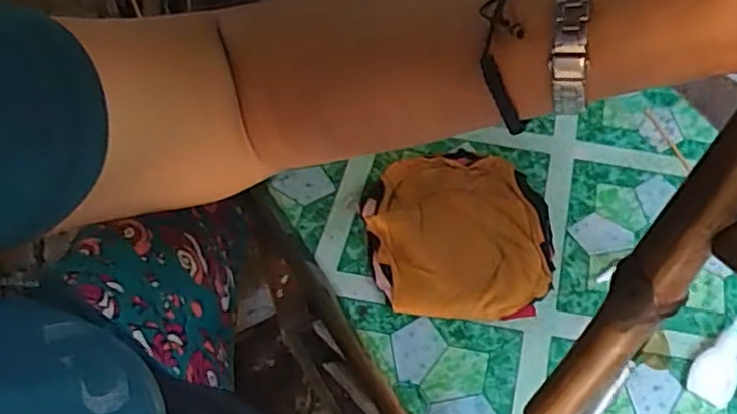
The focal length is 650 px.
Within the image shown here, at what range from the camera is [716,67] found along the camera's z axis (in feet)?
0.79

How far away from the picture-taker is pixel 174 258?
2.021 ft

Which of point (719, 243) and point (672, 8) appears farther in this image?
point (719, 243)

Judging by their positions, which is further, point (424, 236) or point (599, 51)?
point (424, 236)

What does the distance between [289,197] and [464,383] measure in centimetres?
22.0

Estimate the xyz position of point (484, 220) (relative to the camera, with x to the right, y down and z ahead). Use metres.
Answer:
(0.099, 0.012, 0.554)

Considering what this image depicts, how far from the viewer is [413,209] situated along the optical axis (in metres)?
0.56

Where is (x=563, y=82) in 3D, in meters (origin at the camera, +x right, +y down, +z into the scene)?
(0.078, -0.049, 0.258)

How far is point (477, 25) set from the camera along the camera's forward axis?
0.27 meters

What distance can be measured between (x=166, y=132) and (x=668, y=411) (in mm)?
415

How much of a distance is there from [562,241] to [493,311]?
97 mm

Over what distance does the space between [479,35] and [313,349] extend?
832mm

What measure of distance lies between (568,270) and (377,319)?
167 mm

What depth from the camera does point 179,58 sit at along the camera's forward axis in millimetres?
316

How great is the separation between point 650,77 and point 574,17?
0.04 metres

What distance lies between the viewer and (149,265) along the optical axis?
604mm

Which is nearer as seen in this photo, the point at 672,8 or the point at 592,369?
the point at 672,8

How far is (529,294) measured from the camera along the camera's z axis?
52.2cm

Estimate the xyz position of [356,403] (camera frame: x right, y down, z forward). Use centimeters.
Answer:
(-1.7, 29.3, 96.7)

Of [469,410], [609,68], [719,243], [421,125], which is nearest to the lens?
[609,68]

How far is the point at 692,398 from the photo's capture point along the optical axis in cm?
49.0

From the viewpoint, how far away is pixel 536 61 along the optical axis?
0.843 ft

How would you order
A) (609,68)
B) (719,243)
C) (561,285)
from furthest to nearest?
(561,285), (719,243), (609,68)
